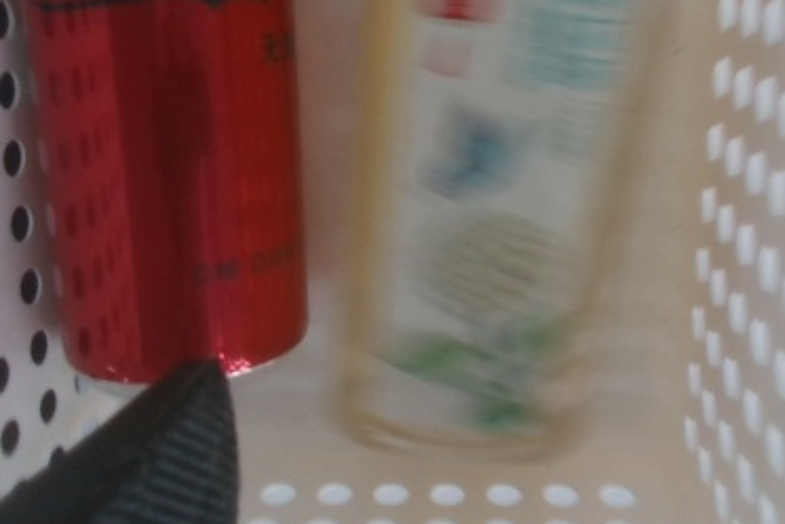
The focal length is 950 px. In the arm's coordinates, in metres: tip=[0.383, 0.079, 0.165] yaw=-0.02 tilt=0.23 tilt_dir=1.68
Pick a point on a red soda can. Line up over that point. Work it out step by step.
Red soda can: pixel (155, 70)
Going straight down, the gripper lands at: (539, 232)
Error right in the image ≈ -0.076 m
Error up in the image ≈ 0.041 m
Image right, in the arm's axes = (cos(yaw), sin(yaw)) = (cos(-0.02), sin(-0.02)) = (1.000, -0.020)
Image up, in the arm's axes = (-sin(yaw), cos(yaw)) = (0.020, 1.000)
Move = error right × image right + error up × image up = -0.076 × (1.000, -0.020) + 0.041 × (0.020, 1.000) = (-0.075, 0.043) m
Target = tip + move = (0.383, 0.079) + (-0.075, 0.043) = (0.308, 0.122) m
Length of the move = √((-0.075)² + 0.043²) = 0.086 m
Already lined up (within 0.02 m)? 0.086 ≥ 0.02, so no
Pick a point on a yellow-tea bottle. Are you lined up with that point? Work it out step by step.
Yellow-tea bottle: pixel (513, 132)
Going straight down, the gripper lands at: (539, 232)
Error right in the image ≈ -0.005 m
Error up in the image ≈ 0.025 m
Image right, in the arm's axes = (cos(yaw), sin(yaw)) = (cos(-0.02), sin(-0.02)) = (1.000, -0.020)
Image up, in the arm's axes = (-sin(yaw), cos(yaw)) = (0.020, 1.000)
Move = error right × image right + error up × image up = -0.005 × (1.000, -0.020) + 0.025 × (0.020, 1.000) = (-0.005, 0.025) m
Target = tip + move = (0.383, 0.079) + (-0.005, 0.025) = (0.378, 0.104) m
Length of the move = √((-0.005)² + 0.025²) = 0.025 m
Lined up (within 0.02 m)? 0.025 ≥ 0.02, so no
